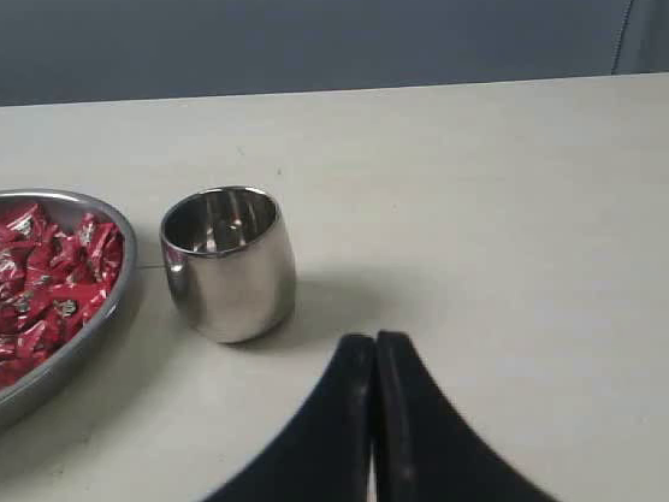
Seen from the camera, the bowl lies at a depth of 0.32 metres.
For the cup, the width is 0.07 metres.
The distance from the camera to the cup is 0.32 metres.
